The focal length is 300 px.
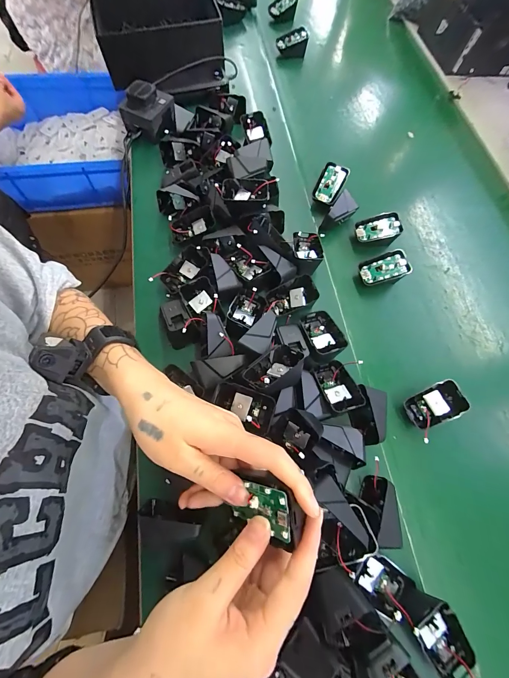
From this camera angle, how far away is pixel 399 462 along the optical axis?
371 mm

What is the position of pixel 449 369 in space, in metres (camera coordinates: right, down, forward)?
(0.283, 0.044, 0.429)

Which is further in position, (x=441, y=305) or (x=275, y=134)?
(x=275, y=134)

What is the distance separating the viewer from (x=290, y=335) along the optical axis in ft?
1.29

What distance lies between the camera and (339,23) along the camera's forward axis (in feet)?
2.44

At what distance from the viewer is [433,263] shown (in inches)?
19.48

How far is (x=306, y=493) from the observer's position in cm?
19.4

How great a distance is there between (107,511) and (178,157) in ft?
1.81

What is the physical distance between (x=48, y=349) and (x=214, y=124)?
0.52 meters

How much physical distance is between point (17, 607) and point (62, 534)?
0.183 feet

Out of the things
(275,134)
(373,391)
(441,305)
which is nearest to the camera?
(373,391)

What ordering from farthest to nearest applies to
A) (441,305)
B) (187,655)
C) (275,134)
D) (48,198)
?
(48,198) > (275,134) > (441,305) > (187,655)

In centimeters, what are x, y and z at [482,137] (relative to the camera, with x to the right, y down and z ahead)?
(50.1, -44.5, 65.2)

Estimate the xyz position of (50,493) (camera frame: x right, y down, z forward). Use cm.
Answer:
(-15.4, 11.7, 22.4)

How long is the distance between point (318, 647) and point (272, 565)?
109mm

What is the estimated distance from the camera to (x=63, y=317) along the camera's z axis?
0.31 meters

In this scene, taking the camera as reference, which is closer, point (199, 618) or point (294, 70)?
point (199, 618)

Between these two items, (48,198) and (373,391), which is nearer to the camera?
(373,391)

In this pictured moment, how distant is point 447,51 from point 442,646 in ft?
3.70

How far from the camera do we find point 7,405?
0.645 feet

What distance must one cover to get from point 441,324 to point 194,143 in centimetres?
50.0

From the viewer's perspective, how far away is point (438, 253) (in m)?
0.50

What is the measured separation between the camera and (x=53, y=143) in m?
0.91
